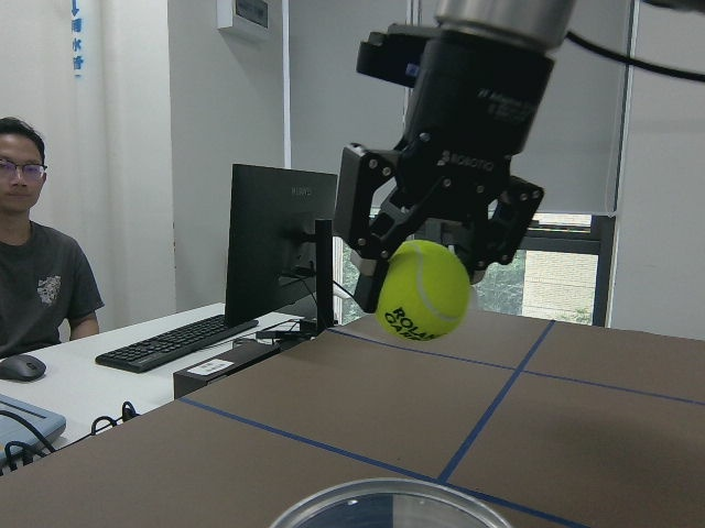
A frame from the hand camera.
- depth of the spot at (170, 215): 7.4 ft
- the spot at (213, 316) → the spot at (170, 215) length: 2.9 ft
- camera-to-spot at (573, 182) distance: 7.5 ft
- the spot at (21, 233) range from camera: 4.8 ft
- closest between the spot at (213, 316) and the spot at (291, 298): the spot at (291, 298)
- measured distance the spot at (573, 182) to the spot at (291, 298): 5.3 ft
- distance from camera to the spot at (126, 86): 7.5 ft
